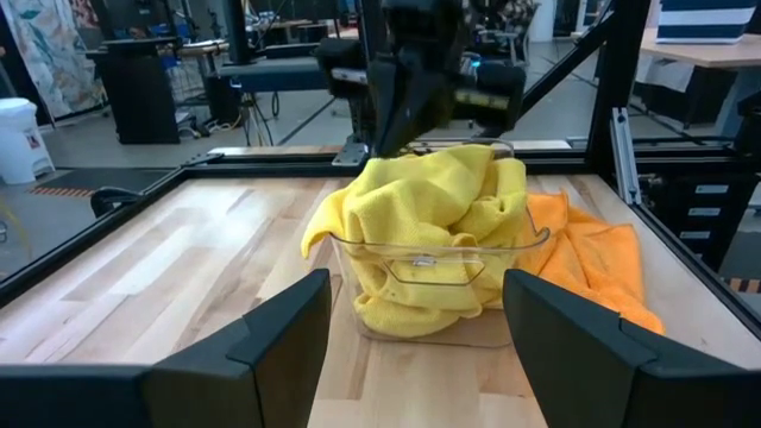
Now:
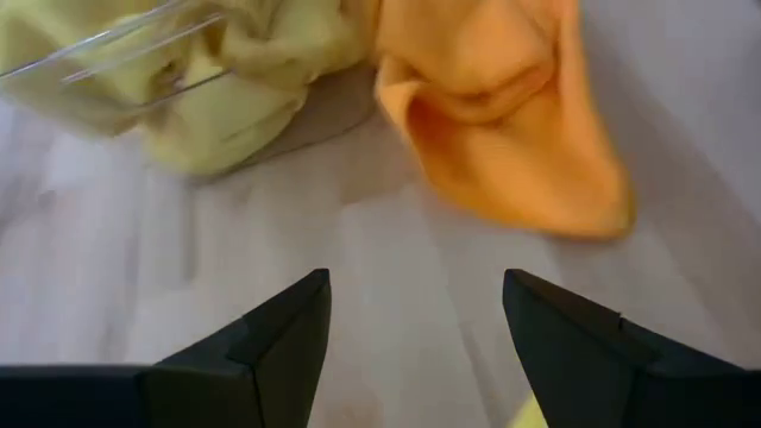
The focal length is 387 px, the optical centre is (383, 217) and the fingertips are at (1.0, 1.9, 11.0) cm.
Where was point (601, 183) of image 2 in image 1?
out of view
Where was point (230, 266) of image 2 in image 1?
[387, 402]
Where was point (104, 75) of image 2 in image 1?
[398, 261]
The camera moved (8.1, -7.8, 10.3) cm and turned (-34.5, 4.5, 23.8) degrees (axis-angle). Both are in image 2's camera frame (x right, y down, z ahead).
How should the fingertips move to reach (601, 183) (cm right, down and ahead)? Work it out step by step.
Same point in image 1: out of view, so can't triangulate
Depth by eye ≈ 15.5 cm
Right of the camera = (x − centre x) × depth ÷ focal length = (601 − 383) × 15.5 ÷ 387 = 8.7 cm
Down from the camera = (y − centre y) × depth ÷ focal length = (183 − 217) × 15.5 ÷ 387 = -1.4 cm
Offset = (right, down, depth) − fingertips = (8.7, -1.4, 15.5) − (1.0, 1.9, 11.0) = (7.7, -3.3, 4.5) cm
Between the fingers? no
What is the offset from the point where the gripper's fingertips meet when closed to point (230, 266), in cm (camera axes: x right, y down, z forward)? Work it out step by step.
Same point in image 1: (387, 402)
Lens distortion: small
With the camera's turn undone = (387, 402) rotated by (34.5, -4.5, -23.8) degrees = (379, 153)
Shift in x = 379 − 230 = 149 px
Pixels from centre = 379 − 383 = -4 px
Depth = (focal length × move right − pixels from centre × move ahead) ÷ shift = (387 × 8.1 − (-4) × 10.3) ÷ 149 = (3134.7 − (-41.2)) ÷ 149 = 3175.9 ÷ 149 = 21.3 cm
Right of the camera = (x − centre x) × depth ÷ focal length = (230 − 383) × 21.3 ÷ 387 = -8.4 cm
Down from the camera = (y − centre y) × depth ÷ focal length = (266 − 217) × 21.3 ÷ 387 = 2.7 cm
Offset = (right, down, depth) − fingertips = (-8.4, 2.7, 21.3) − (1.0, 1.9, 11.0) = (-9.4, 0.8, 10.3) cm
Between the fingers? no
